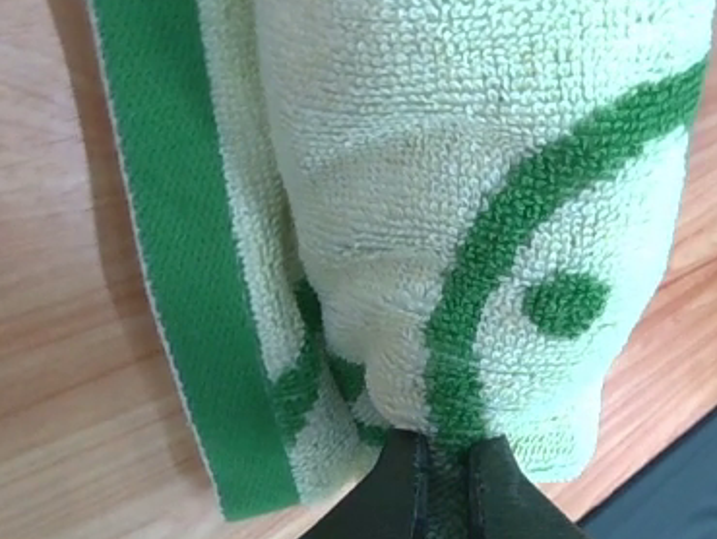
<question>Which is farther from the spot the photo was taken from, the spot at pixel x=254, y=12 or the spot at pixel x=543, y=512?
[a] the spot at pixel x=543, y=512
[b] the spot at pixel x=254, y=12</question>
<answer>b</answer>
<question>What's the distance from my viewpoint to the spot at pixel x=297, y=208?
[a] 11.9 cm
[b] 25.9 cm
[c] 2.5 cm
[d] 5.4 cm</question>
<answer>a</answer>
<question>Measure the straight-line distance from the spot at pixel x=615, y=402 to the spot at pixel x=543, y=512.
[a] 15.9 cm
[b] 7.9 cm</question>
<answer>a</answer>
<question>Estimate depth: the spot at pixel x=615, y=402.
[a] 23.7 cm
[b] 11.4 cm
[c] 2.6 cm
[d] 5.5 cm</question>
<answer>a</answer>
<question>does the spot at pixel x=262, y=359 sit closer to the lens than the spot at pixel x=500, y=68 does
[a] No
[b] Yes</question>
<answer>a</answer>
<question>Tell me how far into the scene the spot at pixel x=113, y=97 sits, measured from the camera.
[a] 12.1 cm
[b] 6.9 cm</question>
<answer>a</answer>
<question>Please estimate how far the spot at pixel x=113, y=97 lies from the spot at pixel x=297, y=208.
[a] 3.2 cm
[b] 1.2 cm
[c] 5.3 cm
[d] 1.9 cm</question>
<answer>a</answer>
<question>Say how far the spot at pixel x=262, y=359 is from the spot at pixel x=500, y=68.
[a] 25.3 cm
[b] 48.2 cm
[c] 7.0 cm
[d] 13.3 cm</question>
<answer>c</answer>
